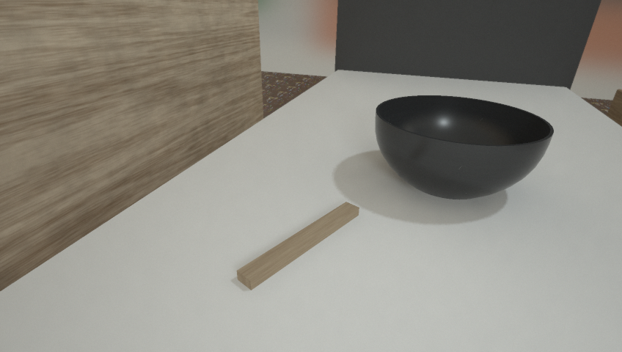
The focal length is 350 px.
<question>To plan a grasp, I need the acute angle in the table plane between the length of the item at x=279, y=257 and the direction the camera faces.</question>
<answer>41 degrees</answer>
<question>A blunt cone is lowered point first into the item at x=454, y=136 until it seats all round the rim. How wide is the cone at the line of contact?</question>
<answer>194 millimetres</answer>
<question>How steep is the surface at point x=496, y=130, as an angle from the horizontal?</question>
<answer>73 degrees</answer>
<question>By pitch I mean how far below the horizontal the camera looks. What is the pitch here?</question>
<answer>27 degrees</answer>
